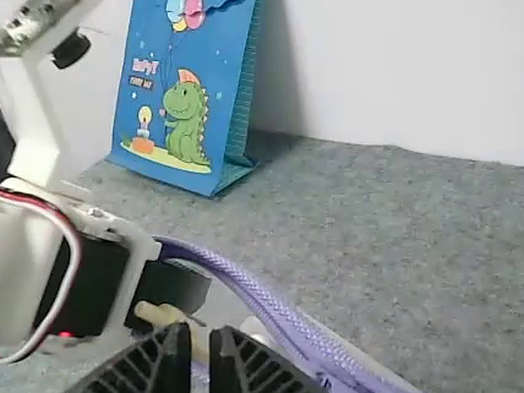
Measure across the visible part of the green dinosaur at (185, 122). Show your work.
Physical size ≈ 9.2 cm
Endpoints: (184, 77), (187, 162)
Apparent size = sqrt((187 - 184)^2 + (162 - 77)^2) = 85 px
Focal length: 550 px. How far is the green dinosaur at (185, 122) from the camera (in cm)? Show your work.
Depth = focal length * physical size / apparent size = 550 * 9.2 / 85 = 59.5 cm
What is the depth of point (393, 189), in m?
0.523
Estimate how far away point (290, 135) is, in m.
0.667
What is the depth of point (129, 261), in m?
0.220
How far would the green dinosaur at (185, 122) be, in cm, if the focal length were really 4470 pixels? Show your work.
Depth = focal length * physical size / apparent size = 4470 * 9.2 / 85 = 483.8 cm
